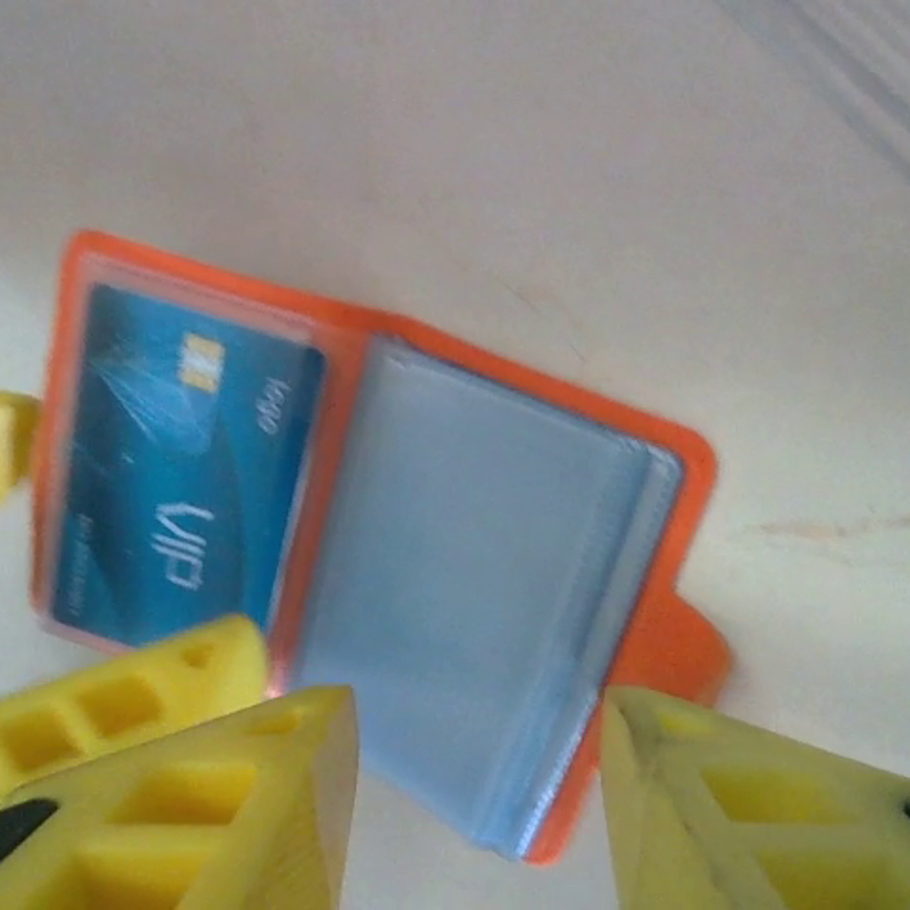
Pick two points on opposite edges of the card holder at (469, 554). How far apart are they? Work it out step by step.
Actual size ≈ 15.7 cm
Edges: (43, 423), (715, 689)
Size in the image = sqrt((715 - 43)^2 + (689 - 423)^2) = 723 px
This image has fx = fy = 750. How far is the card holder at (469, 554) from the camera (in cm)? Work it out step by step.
Distance = focal length * actual size / size in the image = 750 * 15.7 / 723 = 16.3 cm
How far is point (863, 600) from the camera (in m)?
0.123
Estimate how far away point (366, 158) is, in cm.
16.2
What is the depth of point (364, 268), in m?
0.166
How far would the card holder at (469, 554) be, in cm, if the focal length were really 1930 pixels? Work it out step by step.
Distance = focal length * actual size / size in the image = 1930 * 15.7 / 723 = 41.9 cm
